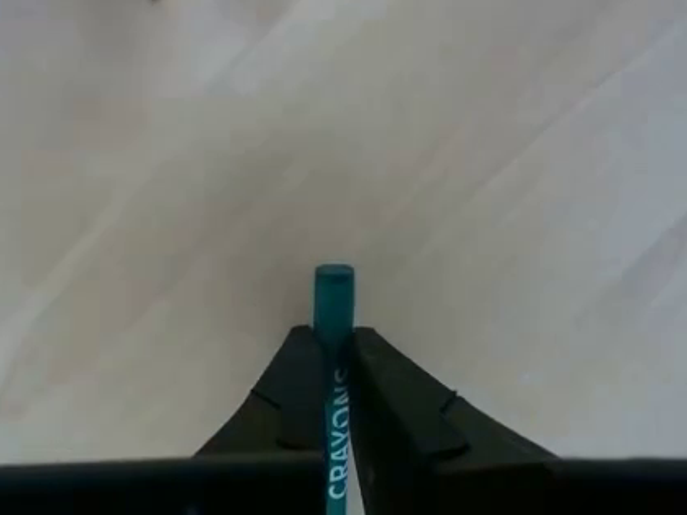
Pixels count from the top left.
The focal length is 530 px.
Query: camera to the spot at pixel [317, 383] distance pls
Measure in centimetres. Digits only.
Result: 7.8
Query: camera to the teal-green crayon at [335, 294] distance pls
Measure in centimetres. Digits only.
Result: 10.6
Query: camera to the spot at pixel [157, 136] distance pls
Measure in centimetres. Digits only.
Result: 10.6
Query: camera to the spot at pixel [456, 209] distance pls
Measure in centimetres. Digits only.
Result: 11.9
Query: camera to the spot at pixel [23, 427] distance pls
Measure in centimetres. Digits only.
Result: 11.1
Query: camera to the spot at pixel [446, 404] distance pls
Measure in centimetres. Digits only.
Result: 7.2
